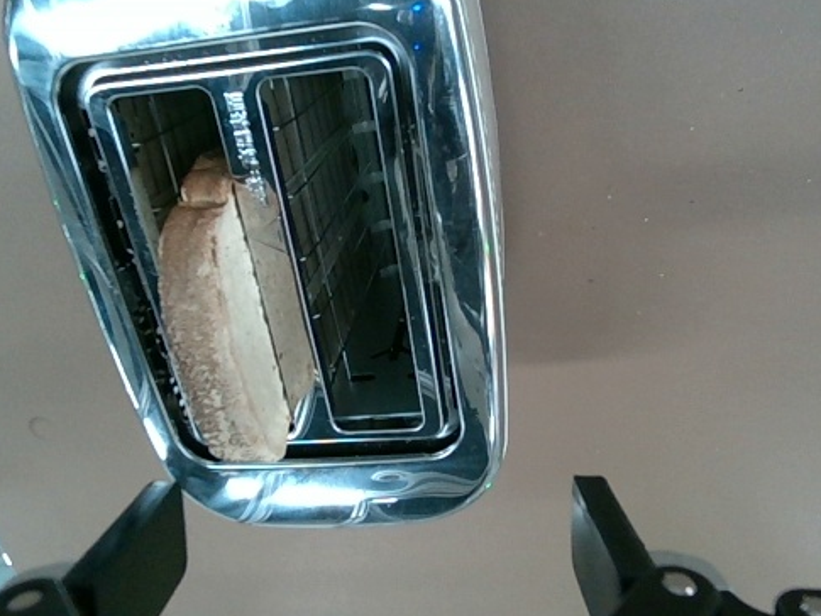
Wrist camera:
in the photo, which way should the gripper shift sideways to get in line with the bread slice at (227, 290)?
left
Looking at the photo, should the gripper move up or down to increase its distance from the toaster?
down
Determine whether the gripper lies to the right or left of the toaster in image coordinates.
right
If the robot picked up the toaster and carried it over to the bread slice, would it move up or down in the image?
down
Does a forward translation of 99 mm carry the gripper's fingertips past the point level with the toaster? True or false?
true
